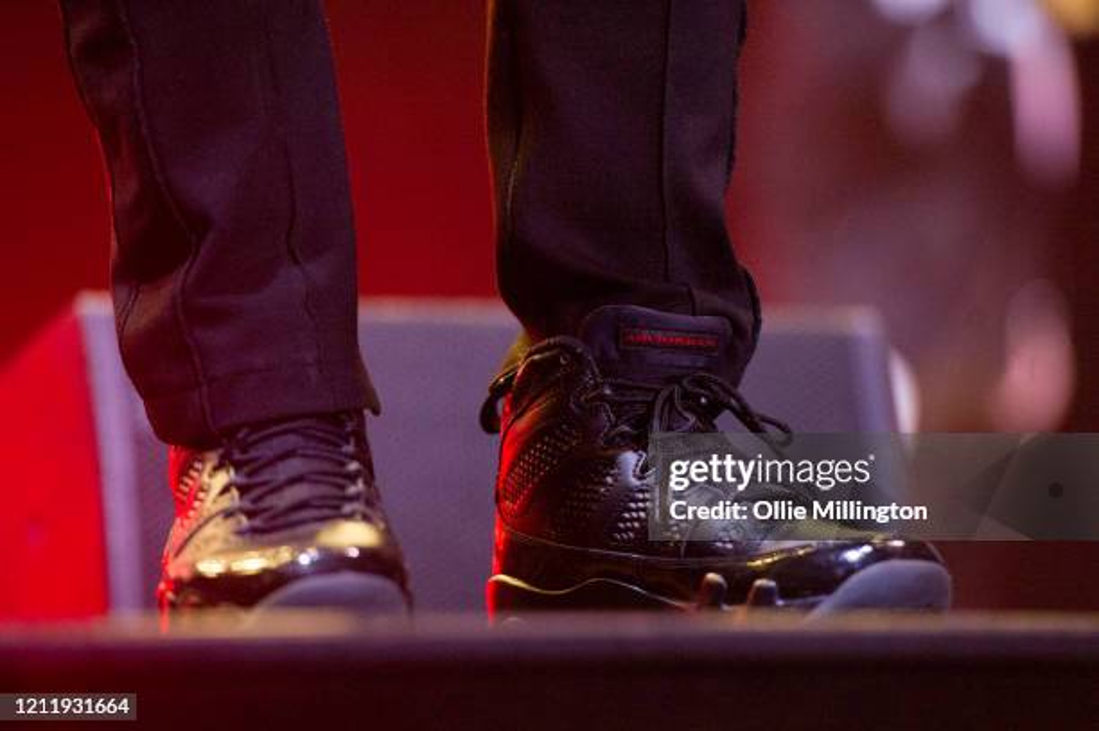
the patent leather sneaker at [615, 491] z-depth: 111.1 centimetres
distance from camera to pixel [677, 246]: 116.8 centimetres
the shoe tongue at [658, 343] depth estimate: 114.4 centimetres
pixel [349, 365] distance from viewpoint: 106.9 centimetres
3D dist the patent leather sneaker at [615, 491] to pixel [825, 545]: 12.3 centimetres
